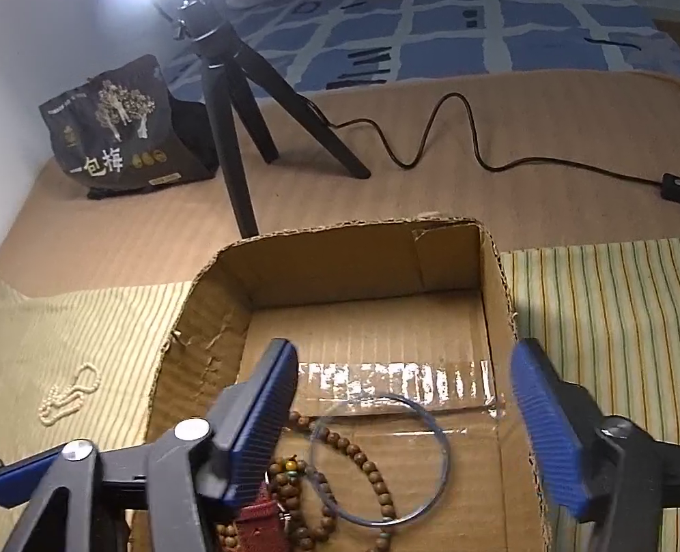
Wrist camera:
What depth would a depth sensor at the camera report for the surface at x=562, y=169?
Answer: Estimated at 288 millimeters.
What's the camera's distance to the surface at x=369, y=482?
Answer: It's 201 millimeters away.
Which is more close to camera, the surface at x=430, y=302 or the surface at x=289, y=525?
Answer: Should be the surface at x=289, y=525.
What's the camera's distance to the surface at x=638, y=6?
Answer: Roughly 461 millimeters from the viewpoint.
